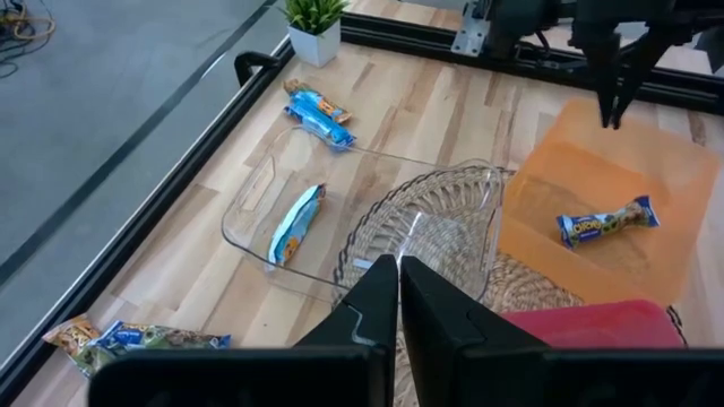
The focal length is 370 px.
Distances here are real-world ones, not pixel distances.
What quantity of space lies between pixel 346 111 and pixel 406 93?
0.356 ft

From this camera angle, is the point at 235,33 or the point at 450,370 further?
the point at 235,33

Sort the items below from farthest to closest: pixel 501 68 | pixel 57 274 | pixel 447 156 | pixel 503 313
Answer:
1. pixel 57 274
2. pixel 501 68
3. pixel 447 156
4. pixel 503 313

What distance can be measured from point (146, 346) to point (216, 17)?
2.504m

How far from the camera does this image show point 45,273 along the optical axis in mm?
1371

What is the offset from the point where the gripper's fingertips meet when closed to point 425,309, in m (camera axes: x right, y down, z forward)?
(0.002, 0.002, -0.036)

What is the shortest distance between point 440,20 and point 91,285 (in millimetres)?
728

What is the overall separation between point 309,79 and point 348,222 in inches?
11.99

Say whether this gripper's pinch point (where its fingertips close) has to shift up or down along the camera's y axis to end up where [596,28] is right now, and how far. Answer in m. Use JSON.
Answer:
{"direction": "up", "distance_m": 0.151}

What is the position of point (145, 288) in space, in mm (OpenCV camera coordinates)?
(-257, 96, 426)

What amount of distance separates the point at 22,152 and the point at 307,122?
1.943 meters

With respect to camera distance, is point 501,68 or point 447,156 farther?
point 501,68

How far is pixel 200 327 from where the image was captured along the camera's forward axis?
0.399 m

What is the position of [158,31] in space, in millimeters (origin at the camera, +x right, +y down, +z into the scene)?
(-1291, -1103, 2271)

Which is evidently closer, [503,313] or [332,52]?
[503,313]

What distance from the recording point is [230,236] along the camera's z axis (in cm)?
46.3

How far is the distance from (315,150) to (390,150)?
0.368 ft

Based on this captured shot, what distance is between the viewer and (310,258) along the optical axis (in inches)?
17.49

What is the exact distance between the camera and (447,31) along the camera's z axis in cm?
68.7

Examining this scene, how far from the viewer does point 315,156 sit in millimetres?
539

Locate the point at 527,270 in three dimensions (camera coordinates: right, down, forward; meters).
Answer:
(0.188, 0.074, 0.423)

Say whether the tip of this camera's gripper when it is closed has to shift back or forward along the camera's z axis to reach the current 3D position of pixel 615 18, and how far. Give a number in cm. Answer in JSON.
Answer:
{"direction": "forward", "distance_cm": 15.1}

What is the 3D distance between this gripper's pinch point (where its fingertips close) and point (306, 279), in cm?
33.4

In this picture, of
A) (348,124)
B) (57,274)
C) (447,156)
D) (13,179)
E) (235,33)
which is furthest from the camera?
(235,33)

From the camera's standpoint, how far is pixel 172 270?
0.438 meters

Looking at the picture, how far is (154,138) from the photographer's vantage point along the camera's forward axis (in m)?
1.748

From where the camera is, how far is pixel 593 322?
34.3cm
